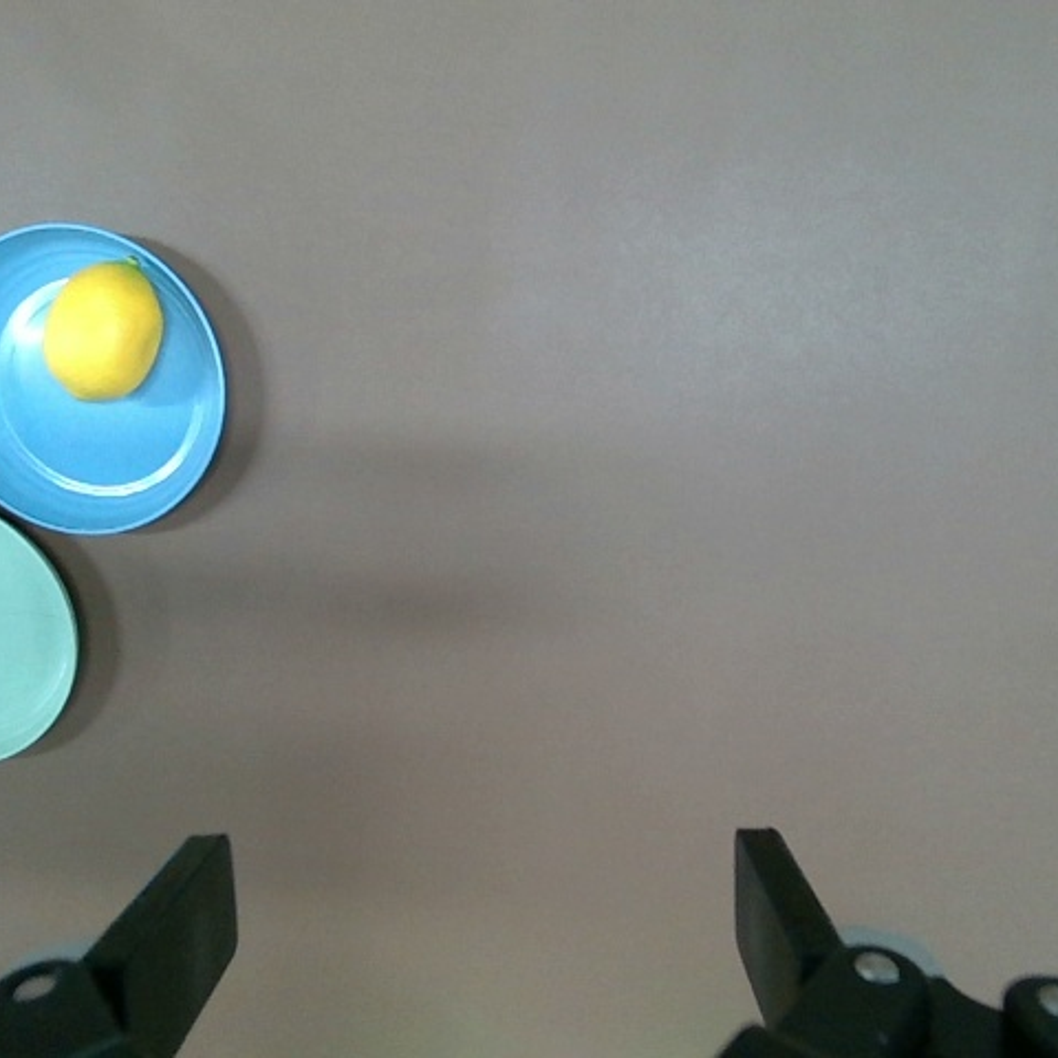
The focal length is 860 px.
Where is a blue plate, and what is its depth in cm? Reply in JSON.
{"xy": [76, 463], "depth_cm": 58.0}
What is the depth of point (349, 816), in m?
0.63
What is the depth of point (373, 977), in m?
0.65
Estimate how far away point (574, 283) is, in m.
0.55
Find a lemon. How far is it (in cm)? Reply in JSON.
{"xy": [104, 325], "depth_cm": 50.6}
